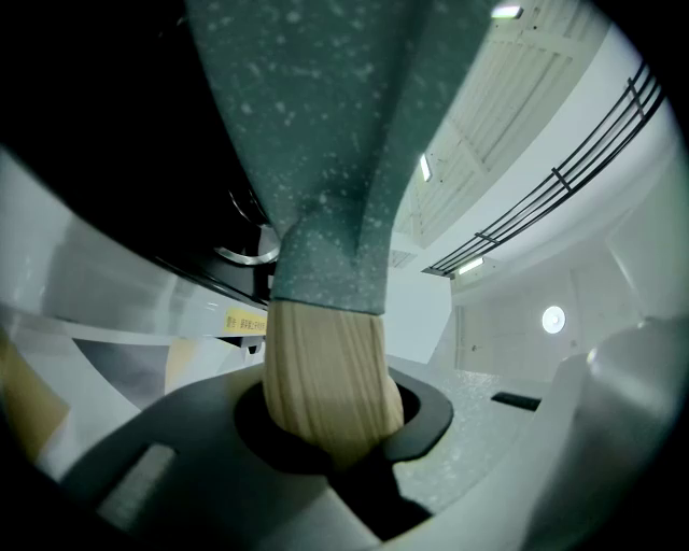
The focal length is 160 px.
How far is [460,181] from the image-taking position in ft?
6.637

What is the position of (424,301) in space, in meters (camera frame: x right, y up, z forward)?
(1.792, -0.624, 3.345)

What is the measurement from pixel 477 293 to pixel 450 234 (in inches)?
127.39

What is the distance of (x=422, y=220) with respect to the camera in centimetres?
322.3

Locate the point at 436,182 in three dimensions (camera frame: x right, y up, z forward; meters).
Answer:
(1.838, 1.810, 2.713)

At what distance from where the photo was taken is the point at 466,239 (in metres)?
2.136

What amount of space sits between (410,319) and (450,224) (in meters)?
2.039

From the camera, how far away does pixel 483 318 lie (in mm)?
3821

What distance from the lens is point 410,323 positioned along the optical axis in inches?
124.58

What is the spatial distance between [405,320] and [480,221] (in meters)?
2.268

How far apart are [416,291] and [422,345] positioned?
119.1cm

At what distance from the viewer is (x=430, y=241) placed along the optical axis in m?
2.518

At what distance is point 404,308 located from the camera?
3247 millimetres

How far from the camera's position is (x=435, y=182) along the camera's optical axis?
108.21 inches

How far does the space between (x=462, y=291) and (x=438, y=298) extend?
6.315 feet

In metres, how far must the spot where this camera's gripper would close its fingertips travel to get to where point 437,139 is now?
4.265

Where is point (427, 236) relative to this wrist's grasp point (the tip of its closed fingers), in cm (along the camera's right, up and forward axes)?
(146.1, 70.8, 249.9)

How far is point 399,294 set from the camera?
3.334 m

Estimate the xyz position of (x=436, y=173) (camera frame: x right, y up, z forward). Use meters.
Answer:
(1.866, 2.010, 2.702)

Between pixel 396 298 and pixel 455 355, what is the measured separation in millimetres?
3811

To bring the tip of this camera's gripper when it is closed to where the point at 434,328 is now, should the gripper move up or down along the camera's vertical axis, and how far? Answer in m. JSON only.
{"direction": "down", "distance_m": 1.155}
